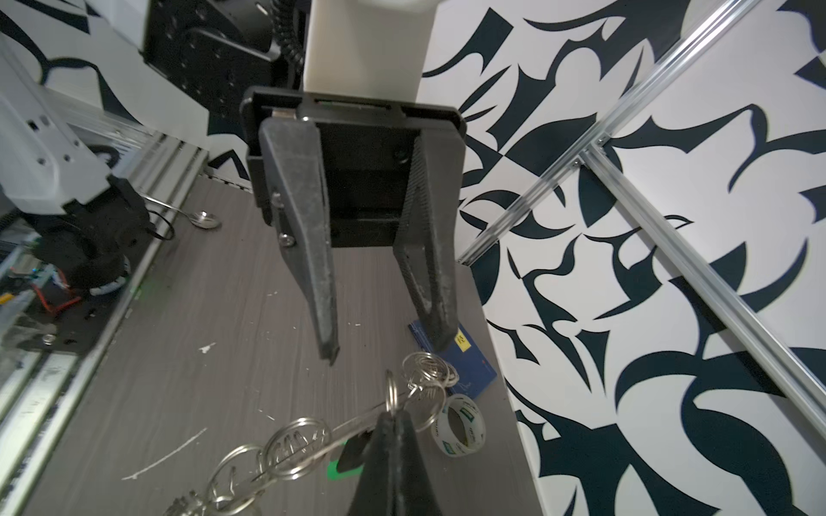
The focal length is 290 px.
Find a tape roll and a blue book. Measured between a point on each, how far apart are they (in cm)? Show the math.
Tape roll: pixel (463, 445), depth ≈ 52.4 cm
Blue book: pixel (463, 353), depth ≈ 63.2 cm
Difference in the image plane ≈ 12.5 cm
Depth difference = 63.2 − 52.4 = 10.8 cm
Total distance = √(difference in the image plane² + depth difference²) = √(12.5² + 10.8²) = 16.5 cm
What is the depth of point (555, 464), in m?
0.572
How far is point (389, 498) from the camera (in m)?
0.061
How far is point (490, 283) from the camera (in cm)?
83.3
